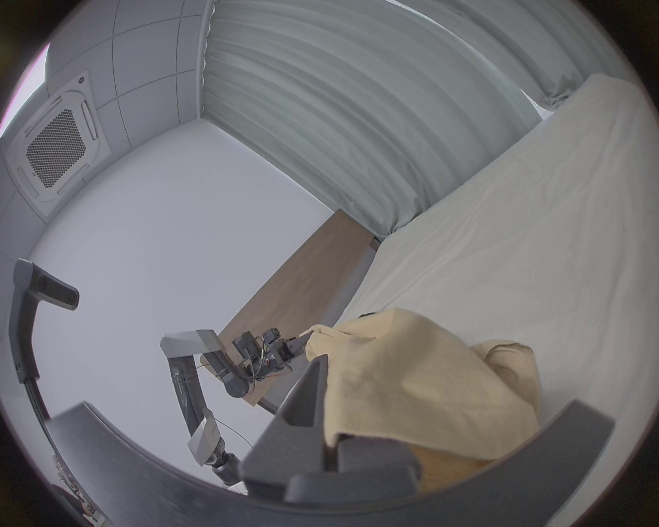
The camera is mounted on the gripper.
[INFO] closest between point <482, 180> and point <373, 173>: Point <482, 180>
[INFO] point <187, 186> depth: 1148 mm
[INFO] point <393, 132> depth estimate: 884 mm
[INFO] point <346, 253> depth: 1358 mm
[INFO] point <187, 201> camera distance: 1109 mm
